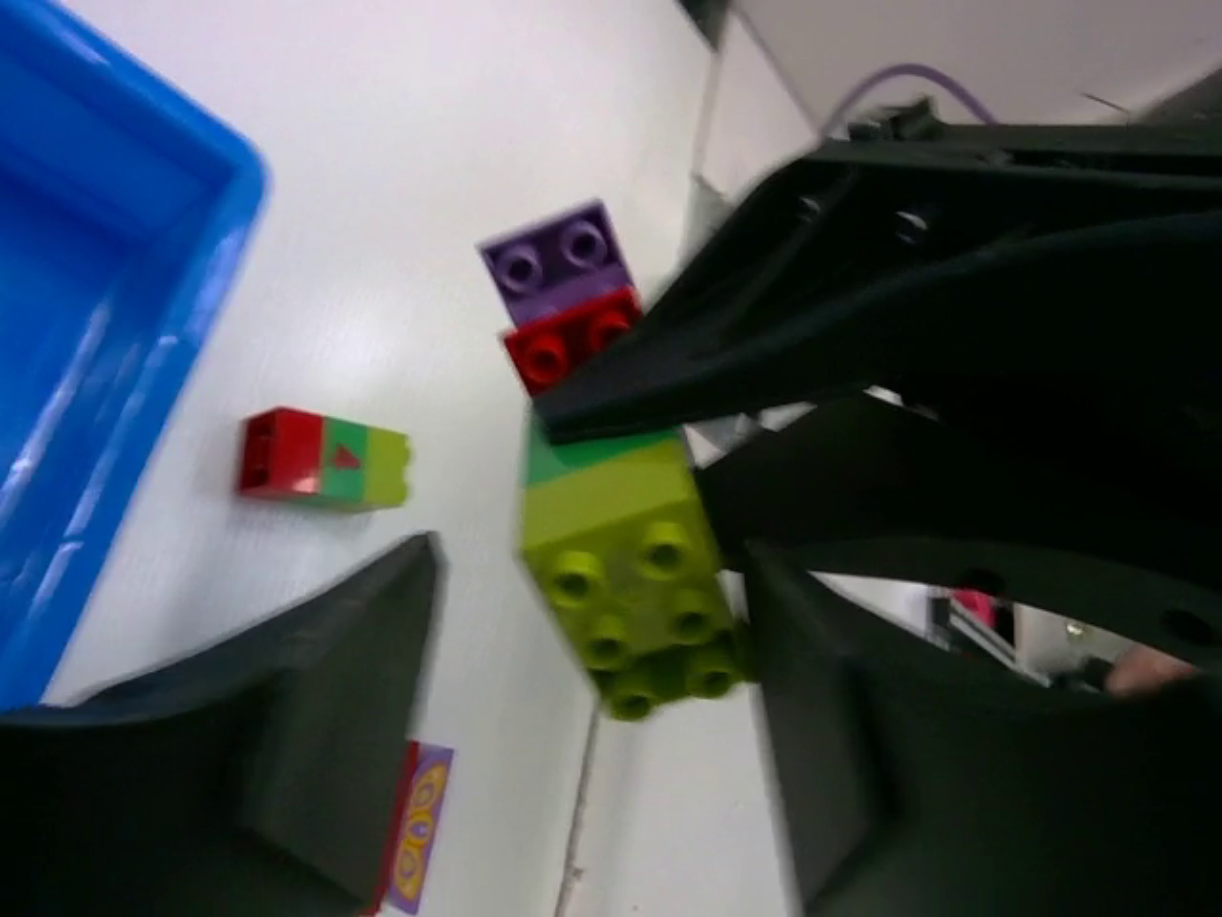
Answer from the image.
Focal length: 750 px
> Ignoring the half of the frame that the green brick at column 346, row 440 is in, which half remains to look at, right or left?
right
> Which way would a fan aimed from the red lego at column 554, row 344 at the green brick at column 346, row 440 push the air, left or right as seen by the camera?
left
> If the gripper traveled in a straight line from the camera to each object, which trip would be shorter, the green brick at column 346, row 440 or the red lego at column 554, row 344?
the red lego
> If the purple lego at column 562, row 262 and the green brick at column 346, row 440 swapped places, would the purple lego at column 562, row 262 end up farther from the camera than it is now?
yes
